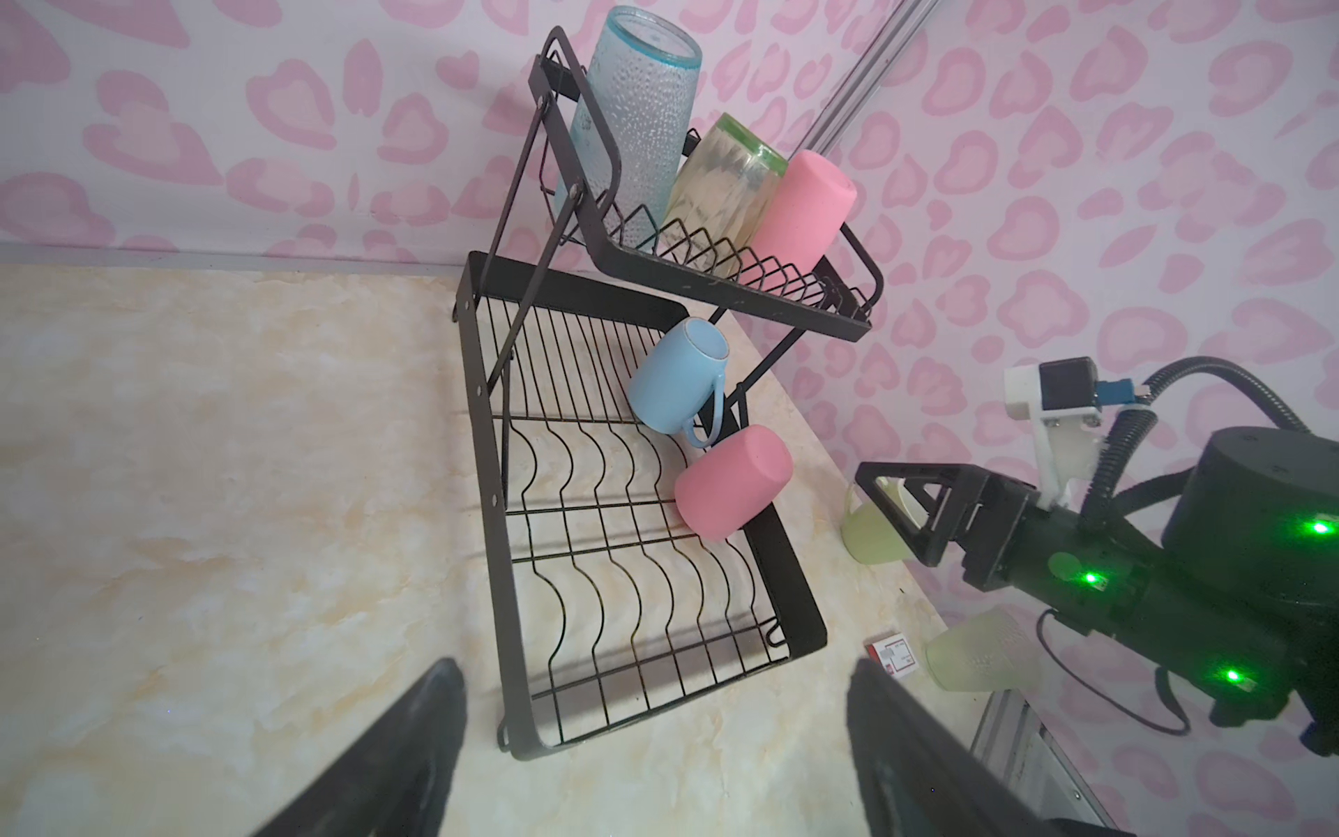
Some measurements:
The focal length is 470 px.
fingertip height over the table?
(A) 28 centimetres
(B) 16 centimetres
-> (A)
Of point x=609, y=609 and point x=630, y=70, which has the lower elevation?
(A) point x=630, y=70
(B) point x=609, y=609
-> (B)
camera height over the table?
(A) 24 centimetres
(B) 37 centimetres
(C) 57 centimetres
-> (B)
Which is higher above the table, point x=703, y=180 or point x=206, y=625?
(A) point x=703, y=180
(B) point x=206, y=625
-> (A)
